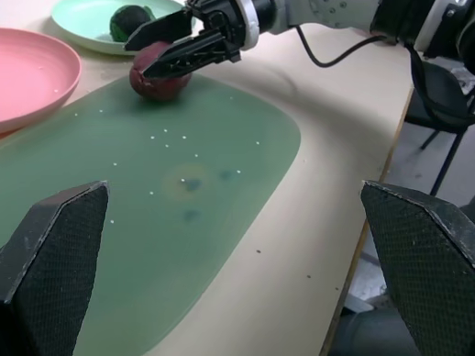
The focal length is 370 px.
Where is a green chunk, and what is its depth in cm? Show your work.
Position in the image: (127, 22)
Edges: (111, 34), (146, 6)
Apparent span = sqrt((146 - 111)**2 + (34 - 6)**2) = 45 px
Real span ~ 5.2 cm
Depth = focal length * real span / apparent span = 370 * 5.2 / 45 = 42.8 cm
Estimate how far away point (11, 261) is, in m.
0.062
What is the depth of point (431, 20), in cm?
29.7
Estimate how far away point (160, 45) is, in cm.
34.5
